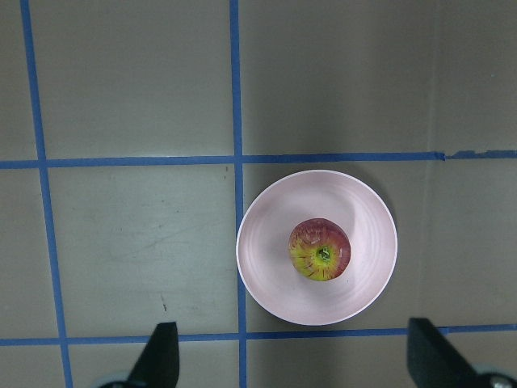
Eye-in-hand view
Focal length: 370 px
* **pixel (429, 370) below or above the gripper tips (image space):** below
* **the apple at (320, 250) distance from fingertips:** 26.0 cm
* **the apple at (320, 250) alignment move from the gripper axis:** 5.3 cm right, 3.1 cm down
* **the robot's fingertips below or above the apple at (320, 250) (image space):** below
